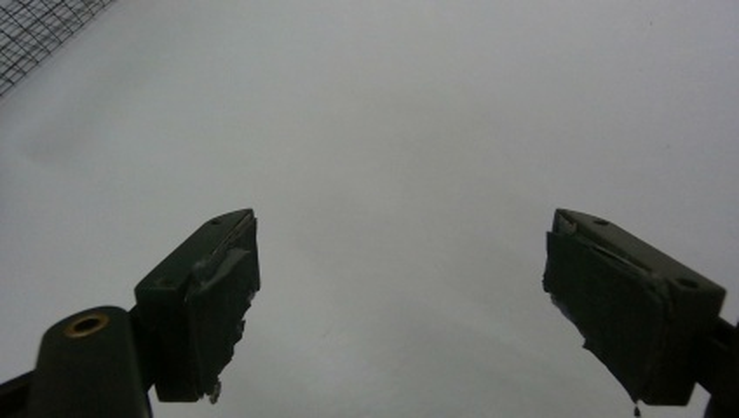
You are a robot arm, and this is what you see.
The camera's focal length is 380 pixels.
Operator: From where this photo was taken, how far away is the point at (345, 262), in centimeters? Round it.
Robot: ~19 cm.
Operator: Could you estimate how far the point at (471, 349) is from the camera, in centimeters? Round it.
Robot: ~16 cm.
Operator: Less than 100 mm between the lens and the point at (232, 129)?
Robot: Nope.
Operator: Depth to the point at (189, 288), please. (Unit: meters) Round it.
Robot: ~0.07 m.
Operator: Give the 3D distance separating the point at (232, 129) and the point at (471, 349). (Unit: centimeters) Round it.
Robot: ~19 cm.
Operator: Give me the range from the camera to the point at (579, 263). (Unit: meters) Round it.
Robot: ~0.08 m.
